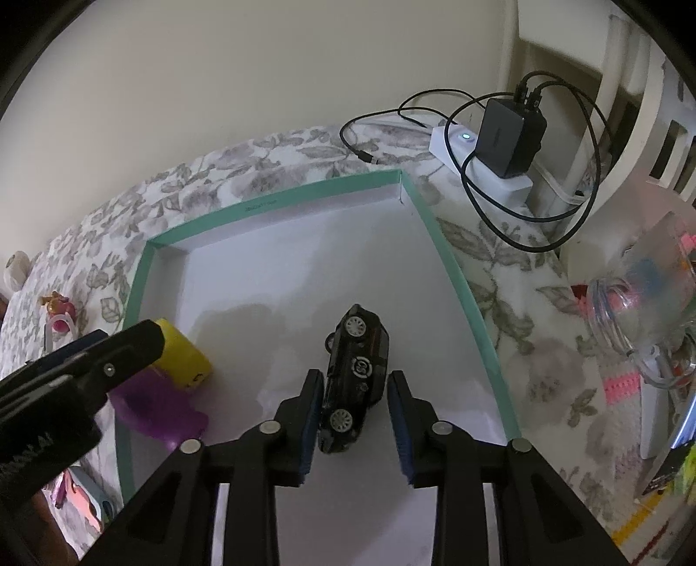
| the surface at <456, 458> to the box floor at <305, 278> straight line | 14.4 centimeters |
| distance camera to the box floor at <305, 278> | 17.8 centimeters |
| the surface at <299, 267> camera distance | 18.2 centimeters |
